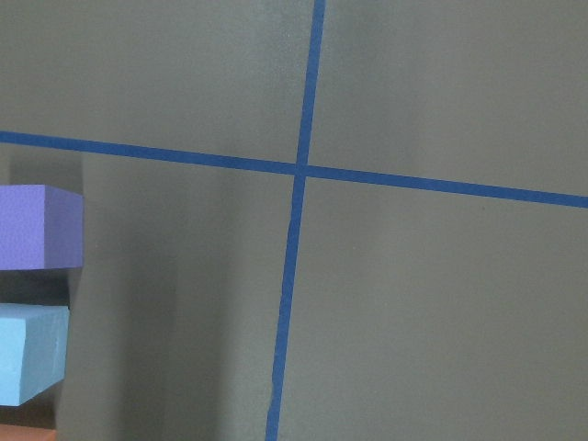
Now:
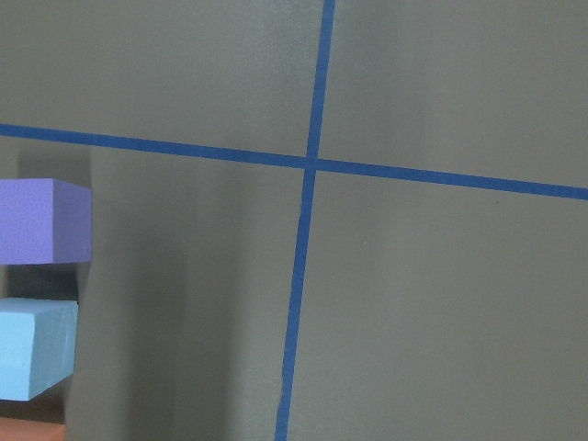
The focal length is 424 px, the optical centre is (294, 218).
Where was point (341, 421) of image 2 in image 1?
[330, 424]
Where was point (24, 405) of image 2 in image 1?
[13, 411]
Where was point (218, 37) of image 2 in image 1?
[209, 45]
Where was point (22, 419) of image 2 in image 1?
[12, 424]
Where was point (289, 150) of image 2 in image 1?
[280, 156]
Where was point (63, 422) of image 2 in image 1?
[54, 427]
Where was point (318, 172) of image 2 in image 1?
[308, 178]
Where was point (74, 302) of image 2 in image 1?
[66, 307]
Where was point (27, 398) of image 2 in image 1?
[17, 403]
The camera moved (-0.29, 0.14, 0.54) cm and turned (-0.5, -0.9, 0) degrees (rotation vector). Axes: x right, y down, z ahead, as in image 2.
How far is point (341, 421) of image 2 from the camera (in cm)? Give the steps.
Same point in image 1: (330, 424)
Lens distortion: small
Without the rotation = (330, 424) rotated by (0.5, 0.9, 0) degrees = (337, 420)
Shift in x = 337 - 341 = -4 px, too small to triangulate
Depth by eye: about 35.9 cm
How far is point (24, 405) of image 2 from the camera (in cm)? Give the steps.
Same point in image 1: (13, 411)
Lens distortion: small
Without the rotation = (13, 411) rotated by (0.5, 0.9, 0) degrees = (24, 405)
Shift in x = 24 - 24 = 0 px, too small to triangulate
Depth by eye: about 35.4 cm
